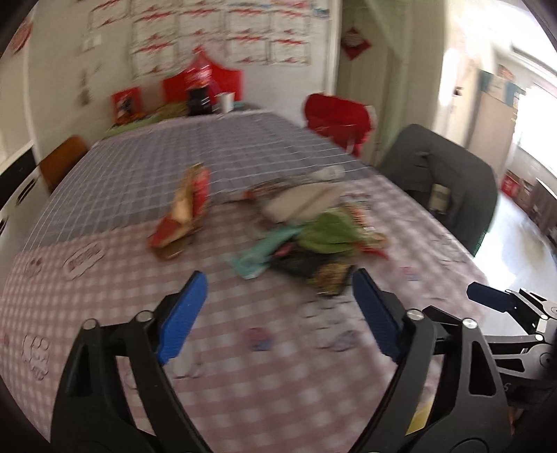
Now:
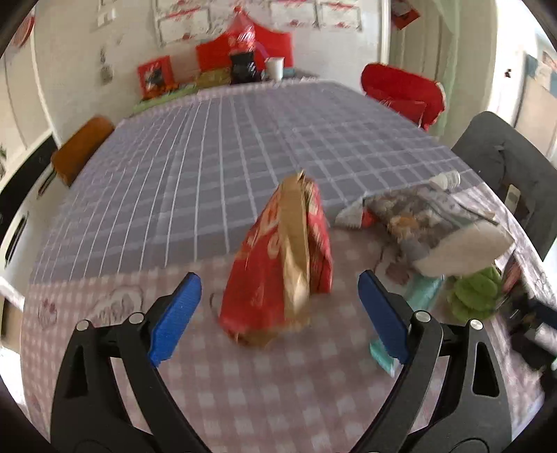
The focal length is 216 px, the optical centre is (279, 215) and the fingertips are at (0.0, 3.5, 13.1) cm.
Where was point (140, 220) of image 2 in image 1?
[110, 205]
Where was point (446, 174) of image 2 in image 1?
[328, 168]
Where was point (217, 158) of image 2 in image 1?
[164, 170]
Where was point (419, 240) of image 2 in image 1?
[263, 196]
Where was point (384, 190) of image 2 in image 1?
[267, 179]
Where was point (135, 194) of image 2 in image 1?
[107, 192]
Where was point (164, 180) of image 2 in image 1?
[127, 183]
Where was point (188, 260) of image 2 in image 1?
[138, 222]
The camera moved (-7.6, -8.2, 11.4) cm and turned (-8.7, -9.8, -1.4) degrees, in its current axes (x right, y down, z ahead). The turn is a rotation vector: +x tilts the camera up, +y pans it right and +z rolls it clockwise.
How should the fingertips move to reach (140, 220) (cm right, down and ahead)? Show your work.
Same point in image 1: (110, 205)
Lens distortion: too large to triangulate
Estimated depth ≈ 23.2 cm
Right of the camera ≈ -17.7 cm
Down from the camera ≈ 0.6 cm
From the fingertips = (right, down, depth) - fingertips = (-17.7, 0.6, 23.2) - (0.0, 3.5, 13.1) = (-17.7, -2.9, 10.1) cm
Between the fingers? no
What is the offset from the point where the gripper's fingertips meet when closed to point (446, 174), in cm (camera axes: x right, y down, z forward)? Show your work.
Same point in image 1: (328, 168)
Lens distortion: too large to triangulate
Estimated depth ≈ 22.3 cm
Right of the camera ≈ 22.5 cm
Down from the camera ≈ -5.6 cm
From the fingertips = (right, down, depth) - fingertips = (22.5, -5.6, 22.3) - (0.0, 3.5, 13.1) = (22.5, -9.1, 9.2) cm
Between the fingers? no
